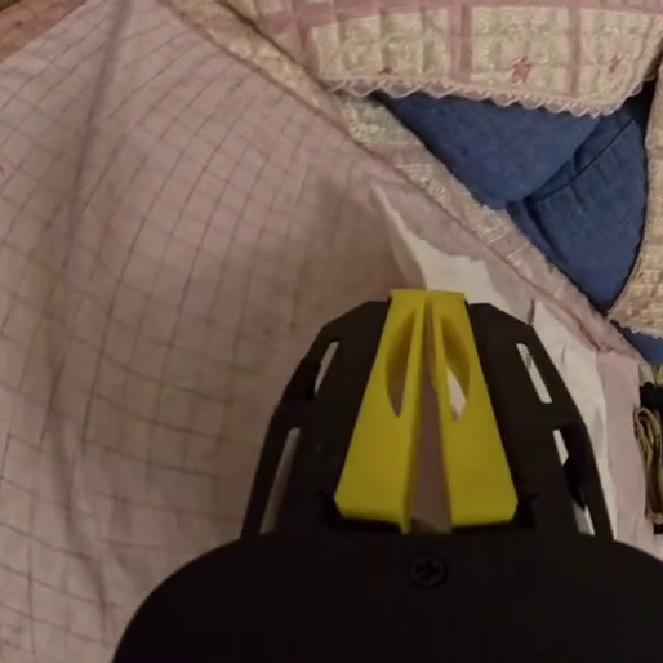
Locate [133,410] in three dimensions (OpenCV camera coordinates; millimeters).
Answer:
(-105, 42, 179)

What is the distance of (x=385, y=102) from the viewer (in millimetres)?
406

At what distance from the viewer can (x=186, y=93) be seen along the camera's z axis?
0.798ft

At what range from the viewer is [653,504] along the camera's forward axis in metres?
0.589

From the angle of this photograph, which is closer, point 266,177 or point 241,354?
point 241,354

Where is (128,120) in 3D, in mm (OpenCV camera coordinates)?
(-149, -135, 209)

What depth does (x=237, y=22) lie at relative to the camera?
0.298 m

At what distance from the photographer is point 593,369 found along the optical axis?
57.8cm

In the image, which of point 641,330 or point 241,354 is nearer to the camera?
point 241,354

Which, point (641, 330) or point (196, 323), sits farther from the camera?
point (641, 330)

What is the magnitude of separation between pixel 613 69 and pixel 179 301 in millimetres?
573

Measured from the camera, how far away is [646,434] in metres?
0.671

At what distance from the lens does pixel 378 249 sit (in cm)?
32.4

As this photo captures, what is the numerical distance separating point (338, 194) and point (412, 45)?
180 mm

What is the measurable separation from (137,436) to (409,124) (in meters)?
0.453

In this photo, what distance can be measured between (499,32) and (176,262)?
0.384 metres

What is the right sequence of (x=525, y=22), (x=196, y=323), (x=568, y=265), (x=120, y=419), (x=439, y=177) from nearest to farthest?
(x=120, y=419), (x=196, y=323), (x=525, y=22), (x=439, y=177), (x=568, y=265)

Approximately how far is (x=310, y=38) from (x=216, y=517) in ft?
1.338

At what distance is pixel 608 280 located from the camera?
59.6cm

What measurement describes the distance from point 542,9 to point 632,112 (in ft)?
1.012

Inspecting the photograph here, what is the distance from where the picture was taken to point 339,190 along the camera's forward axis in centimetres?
31.8

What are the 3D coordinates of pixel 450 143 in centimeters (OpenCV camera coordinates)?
(14.7, -24.5, 41.4)

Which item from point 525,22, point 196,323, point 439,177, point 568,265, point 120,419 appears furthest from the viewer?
point 568,265
